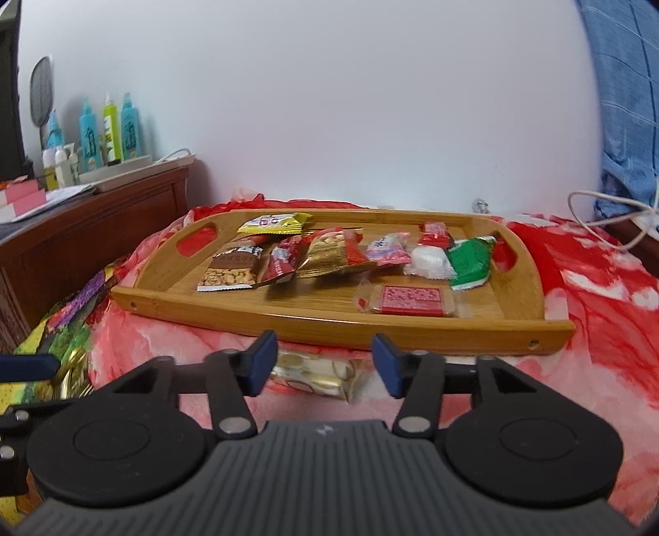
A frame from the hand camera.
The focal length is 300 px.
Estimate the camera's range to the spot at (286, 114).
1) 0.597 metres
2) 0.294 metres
1
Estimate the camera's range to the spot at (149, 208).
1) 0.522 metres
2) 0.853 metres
1
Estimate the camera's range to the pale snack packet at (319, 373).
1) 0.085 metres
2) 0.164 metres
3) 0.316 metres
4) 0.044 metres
2
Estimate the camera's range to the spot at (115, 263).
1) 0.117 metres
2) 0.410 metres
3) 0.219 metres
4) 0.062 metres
2
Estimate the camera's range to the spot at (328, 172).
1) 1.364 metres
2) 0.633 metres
2
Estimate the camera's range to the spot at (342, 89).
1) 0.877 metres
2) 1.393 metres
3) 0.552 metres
3
